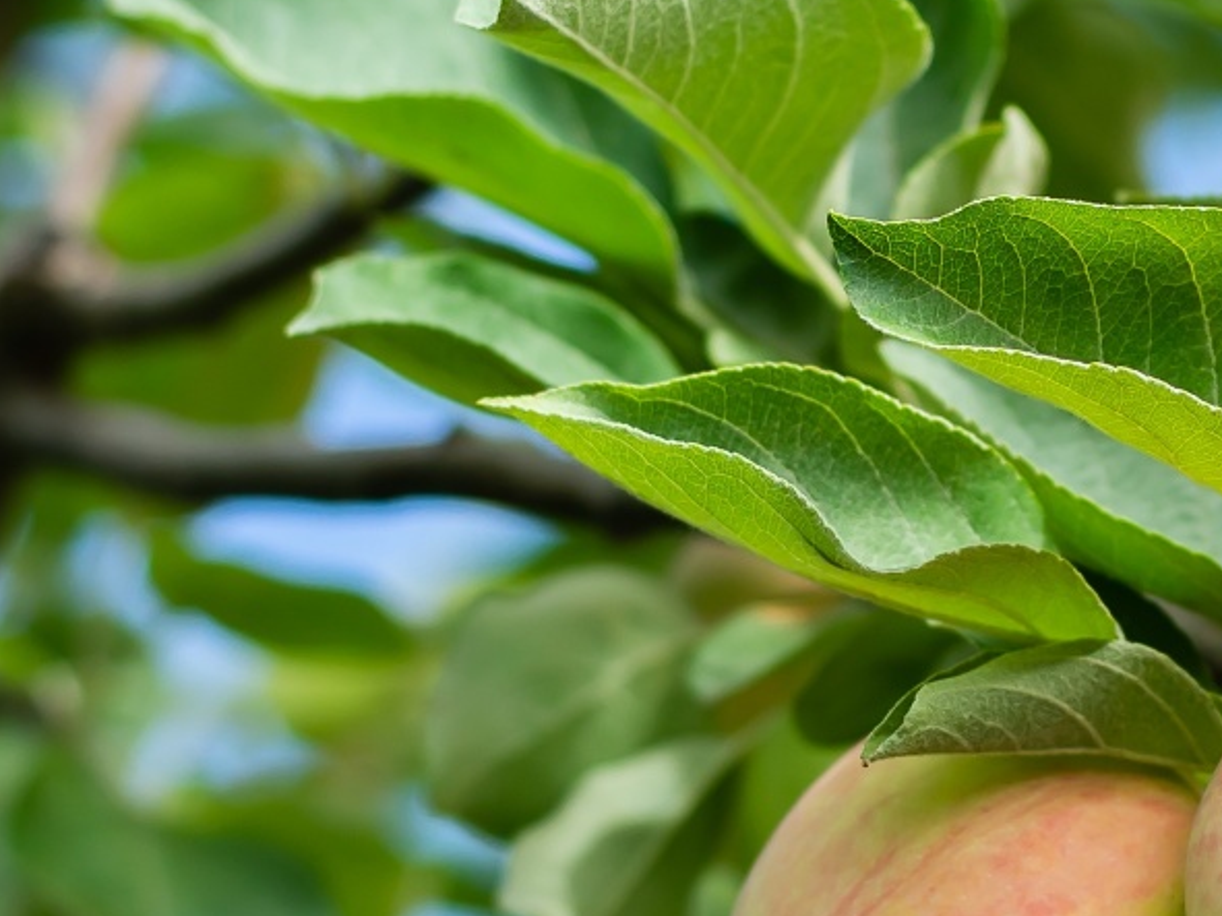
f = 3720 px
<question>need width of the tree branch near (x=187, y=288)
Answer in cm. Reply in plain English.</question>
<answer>The tree branch near (x=187, y=288) measures 1.0 cm across.</answer>
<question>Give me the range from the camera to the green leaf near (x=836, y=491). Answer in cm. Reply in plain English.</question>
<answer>Measured from the camera, the green leaf near (x=836, y=491) is 38.2 cm away.</answer>
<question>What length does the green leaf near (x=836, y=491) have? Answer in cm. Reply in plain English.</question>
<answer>The estimated length of the green leaf near (x=836, y=491) is 6.7 cm.</answer>
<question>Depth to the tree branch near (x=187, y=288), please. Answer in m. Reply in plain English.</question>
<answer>Relative to the camera, the tree branch near (x=187, y=288) sits at a depth of 0.578 m.</answer>
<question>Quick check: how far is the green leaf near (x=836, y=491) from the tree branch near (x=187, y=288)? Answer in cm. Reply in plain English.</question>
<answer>The straight-line distance between the green leaf near (x=836, y=491) and the tree branch near (x=187, y=288) is 22.9 cm.</answer>
